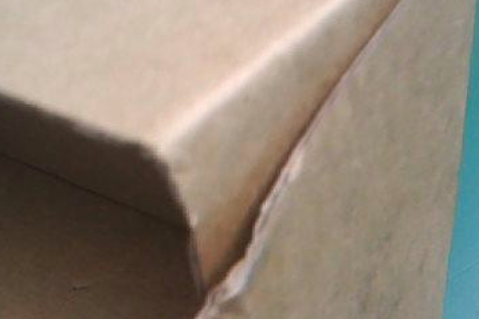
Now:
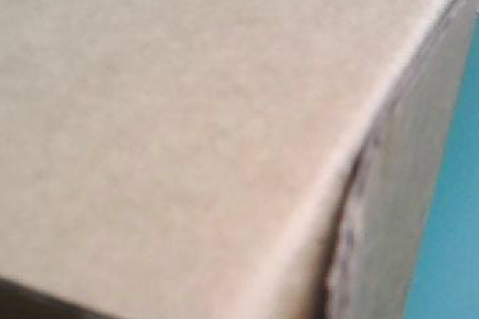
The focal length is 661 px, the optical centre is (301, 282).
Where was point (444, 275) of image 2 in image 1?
out of view
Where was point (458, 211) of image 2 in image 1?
out of view
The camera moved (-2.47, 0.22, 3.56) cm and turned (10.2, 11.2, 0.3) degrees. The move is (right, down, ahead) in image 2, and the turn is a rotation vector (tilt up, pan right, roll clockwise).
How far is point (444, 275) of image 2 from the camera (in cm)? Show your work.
Match in image 1: out of view, so can't triangulate
Depth by eye ≈ 30.7 cm
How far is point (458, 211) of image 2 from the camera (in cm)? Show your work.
Match in image 1: out of view, so can't triangulate
Depth by eye ≈ 33.6 cm
